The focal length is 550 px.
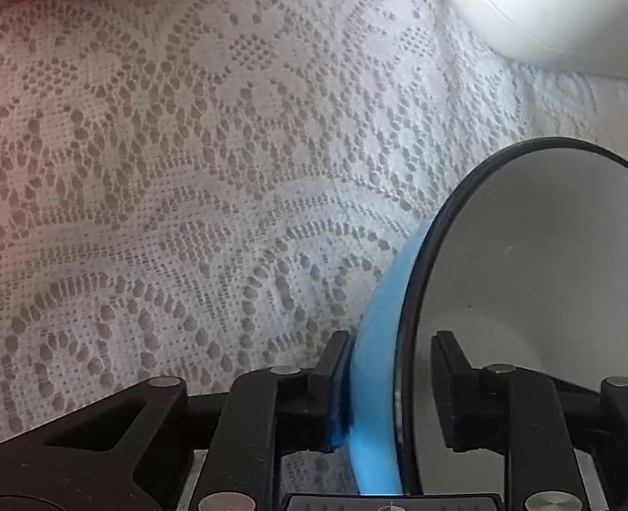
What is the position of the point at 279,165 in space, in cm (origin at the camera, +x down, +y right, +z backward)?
(-2.9, -1.2, -18.1)

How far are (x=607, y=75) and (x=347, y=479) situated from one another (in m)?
0.27

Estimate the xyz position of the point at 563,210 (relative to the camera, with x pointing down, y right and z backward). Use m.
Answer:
(-0.014, 0.082, -0.171)

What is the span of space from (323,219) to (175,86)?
67mm

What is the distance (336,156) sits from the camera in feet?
0.63

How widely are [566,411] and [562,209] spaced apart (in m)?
0.10

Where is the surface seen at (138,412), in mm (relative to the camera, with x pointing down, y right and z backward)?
(27, -31, -91)

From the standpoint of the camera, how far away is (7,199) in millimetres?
142

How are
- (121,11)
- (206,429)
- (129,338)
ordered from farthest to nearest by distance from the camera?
(121,11) > (129,338) > (206,429)

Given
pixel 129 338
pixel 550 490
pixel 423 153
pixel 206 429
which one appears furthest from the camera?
pixel 423 153

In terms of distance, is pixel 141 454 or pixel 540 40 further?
pixel 540 40

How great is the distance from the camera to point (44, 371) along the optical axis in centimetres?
13.6

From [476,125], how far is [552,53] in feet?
0.20

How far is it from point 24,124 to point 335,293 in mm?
112

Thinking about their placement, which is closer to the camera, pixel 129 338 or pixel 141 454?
pixel 141 454

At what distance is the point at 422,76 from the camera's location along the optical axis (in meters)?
0.22

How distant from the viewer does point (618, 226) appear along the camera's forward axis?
16.9 cm

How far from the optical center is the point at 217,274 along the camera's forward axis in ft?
0.54

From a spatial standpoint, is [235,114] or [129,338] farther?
[235,114]

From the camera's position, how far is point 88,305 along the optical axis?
14.6 cm

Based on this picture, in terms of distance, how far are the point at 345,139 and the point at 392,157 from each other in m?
0.02

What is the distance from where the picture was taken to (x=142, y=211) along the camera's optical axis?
15.9 centimetres

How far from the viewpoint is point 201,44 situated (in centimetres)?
18.0
